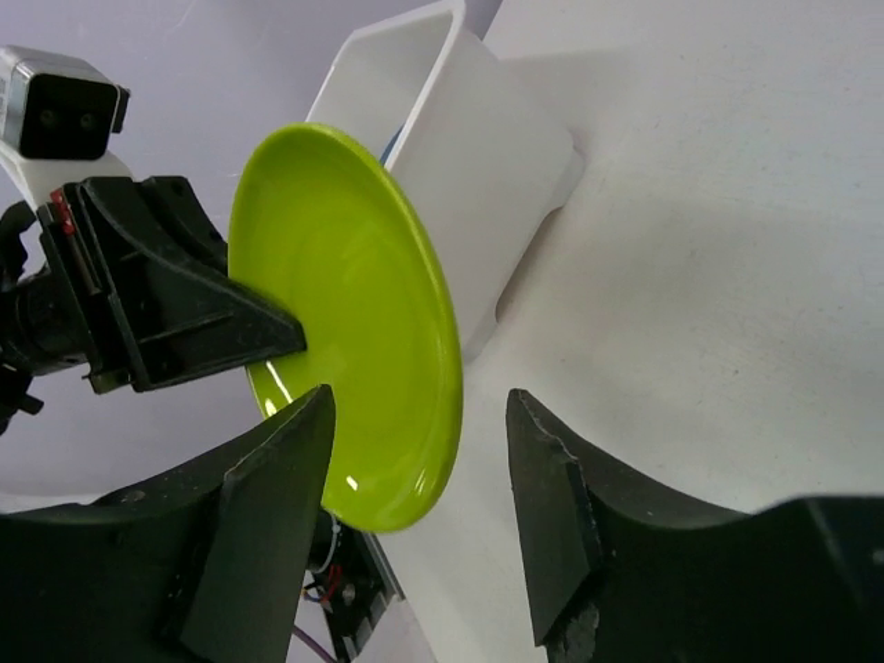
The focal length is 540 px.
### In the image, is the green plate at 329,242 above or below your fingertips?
Above.

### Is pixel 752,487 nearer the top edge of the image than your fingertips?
No.

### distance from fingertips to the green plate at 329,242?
Roughly 9.1 centimeters.

